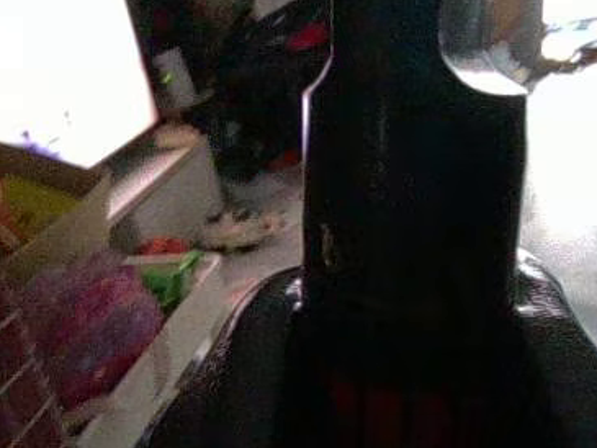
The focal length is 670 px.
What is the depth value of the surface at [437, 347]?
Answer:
About 69 millimeters
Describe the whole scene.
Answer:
A large dark object fills the middle of the view and blocks much of what is behind it. On the left there are pale boxes or bins holding colourful things, including something pinkish-purple and something green, with a very bright area above them. The background is dim and cluttered, and the right side is washed out by bright light.
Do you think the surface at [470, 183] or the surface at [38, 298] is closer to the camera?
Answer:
The surface at [470, 183]
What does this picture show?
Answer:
A blurry, cluttered space with colourful items in pale containers on the left and a big dark object up close in the middle.
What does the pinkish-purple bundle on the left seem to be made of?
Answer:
Thin plastic or fabric
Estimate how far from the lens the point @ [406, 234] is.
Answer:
About 66 millimeters
